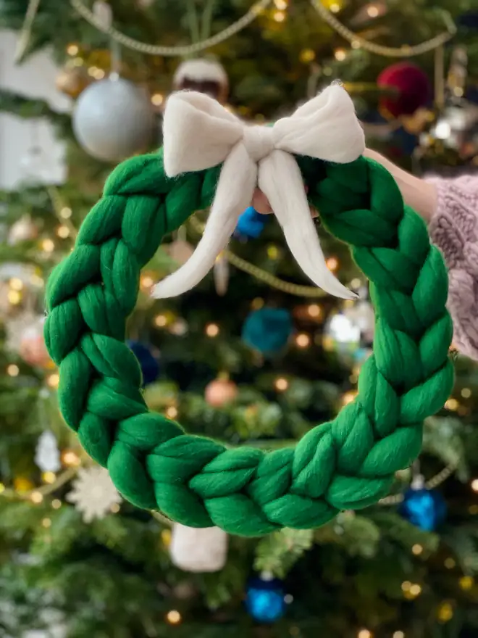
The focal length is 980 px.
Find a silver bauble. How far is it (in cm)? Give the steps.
Pixel: (114, 119)
Edge pixels: (98, 81), (127, 156)
Apparent size = √((127 - 98)² + (156 - 81)²) = 80 px
Real size ≈ 10.2 cm
Distance = focal length · real size / apparent size = 980 · 10.2 / 80 = 125.0 cm
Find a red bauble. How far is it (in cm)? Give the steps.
Pixel: (405, 89)
Edge pixels: (393, 117), (413, 64)
Apparent size = √((413 - 393)² + (117 - 64)²) = 57 px
Real size ≈ 7.6 cm
Distance = focal length · real size / apparent size = 980 · 7.6 / 57 = 130.7 cm
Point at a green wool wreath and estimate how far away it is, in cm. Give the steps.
Pixel: (210, 464)
Edge pixels: (48, 348), (450, 362)
Apparent size = √((450 - 48)² + (362 - 348)²) = 402 px
Real size ≈ 30.2 cm
Distance = focal length · real size / apparent size = 980 · 30.2 / 402 = 73.6 cm
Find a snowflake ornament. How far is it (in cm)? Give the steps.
Pixel: (93, 493)
Edge pixels: (92, 466), (95, 518)
Apparent size = √((95 - 92)² + (518 - 466)²) = 52 px
Real size ≈ 6.5 cm
Distance = focal length · real size / apparent size = 980 · 6.5 / 52 = 122.5 cm
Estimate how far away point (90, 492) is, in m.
1.238
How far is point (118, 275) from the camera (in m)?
0.741
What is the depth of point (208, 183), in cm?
75.6
